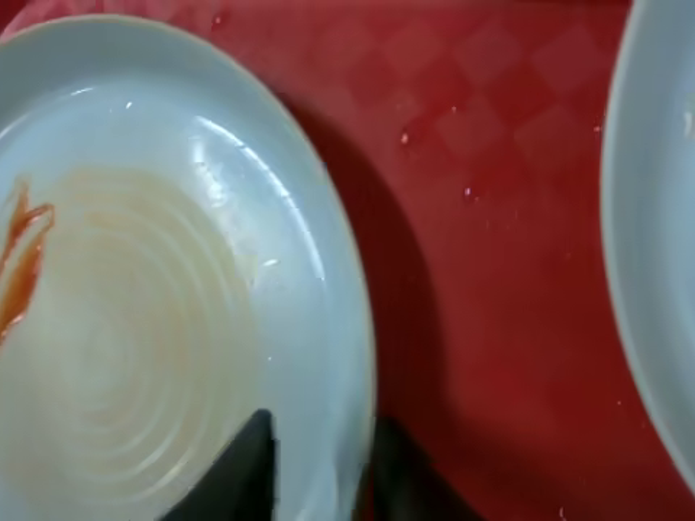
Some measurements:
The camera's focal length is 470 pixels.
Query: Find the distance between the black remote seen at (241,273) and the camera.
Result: I don't see any black remote in this image.
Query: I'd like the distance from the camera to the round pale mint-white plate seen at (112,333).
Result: approximately 130 millimeters
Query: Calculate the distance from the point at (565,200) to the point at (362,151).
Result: approximately 48 millimeters
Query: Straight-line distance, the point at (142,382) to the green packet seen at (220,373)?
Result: I don't see any green packet in this image.
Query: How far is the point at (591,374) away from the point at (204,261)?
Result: approximately 94 millimeters
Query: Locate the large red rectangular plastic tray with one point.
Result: (487,248)
